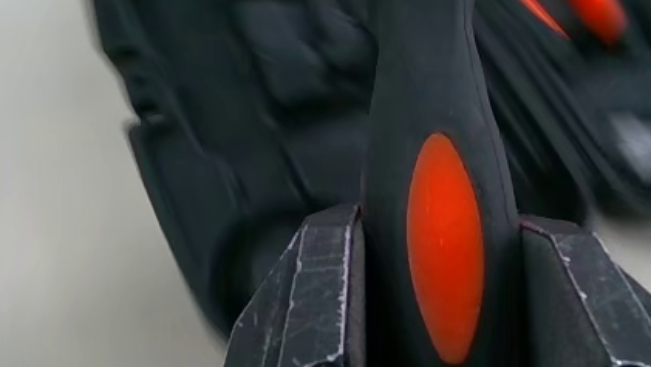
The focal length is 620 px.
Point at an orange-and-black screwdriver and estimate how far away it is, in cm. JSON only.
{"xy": [429, 188], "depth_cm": 8.6}
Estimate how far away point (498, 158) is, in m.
0.091
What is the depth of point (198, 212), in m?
0.206
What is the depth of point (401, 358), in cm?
8.1
